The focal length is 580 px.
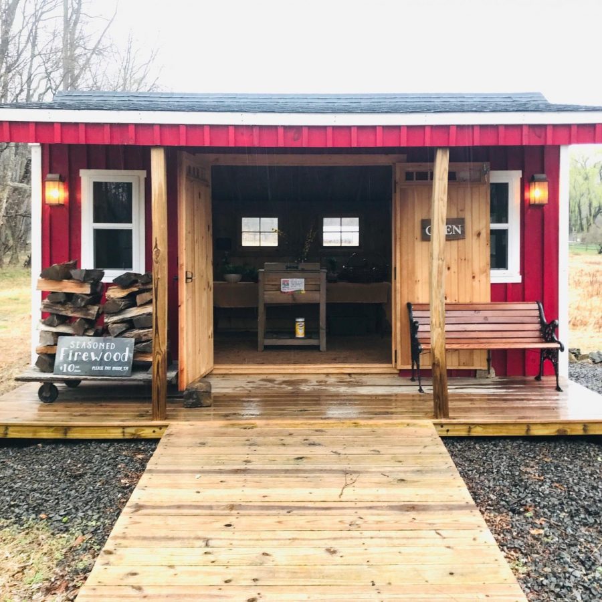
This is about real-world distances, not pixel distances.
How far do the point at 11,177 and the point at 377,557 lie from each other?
20997mm

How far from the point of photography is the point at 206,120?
4.21 metres

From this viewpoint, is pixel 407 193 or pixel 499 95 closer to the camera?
pixel 407 193

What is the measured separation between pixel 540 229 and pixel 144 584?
4877 mm

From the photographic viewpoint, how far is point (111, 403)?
504cm

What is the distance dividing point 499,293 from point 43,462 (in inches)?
174

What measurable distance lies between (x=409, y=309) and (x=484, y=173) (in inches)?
59.2

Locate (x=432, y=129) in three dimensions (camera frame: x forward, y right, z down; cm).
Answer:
(423, 96, -125)

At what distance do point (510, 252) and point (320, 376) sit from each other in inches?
90.3

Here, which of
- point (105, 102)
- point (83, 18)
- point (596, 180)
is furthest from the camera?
point (596, 180)

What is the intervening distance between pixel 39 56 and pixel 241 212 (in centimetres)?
1440

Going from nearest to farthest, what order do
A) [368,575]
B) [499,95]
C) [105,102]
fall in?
[368,575]
[105,102]
[499,95]

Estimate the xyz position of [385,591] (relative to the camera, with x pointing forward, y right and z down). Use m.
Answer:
(2.56, 0.37, 1.29)

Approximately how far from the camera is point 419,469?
3.66 meters

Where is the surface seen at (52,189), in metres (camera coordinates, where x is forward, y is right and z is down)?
(5.61, -2.41, -1.08)

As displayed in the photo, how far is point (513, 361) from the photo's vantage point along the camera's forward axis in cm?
591

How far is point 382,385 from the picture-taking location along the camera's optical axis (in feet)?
18.2

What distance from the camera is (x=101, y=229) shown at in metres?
5.79

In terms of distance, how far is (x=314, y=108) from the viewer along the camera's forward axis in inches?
178

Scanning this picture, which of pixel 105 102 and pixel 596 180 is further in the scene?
pixel 596 180

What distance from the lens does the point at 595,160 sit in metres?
38.6

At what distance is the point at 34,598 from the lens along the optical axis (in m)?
2.77

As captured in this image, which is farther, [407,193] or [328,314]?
[328,314]
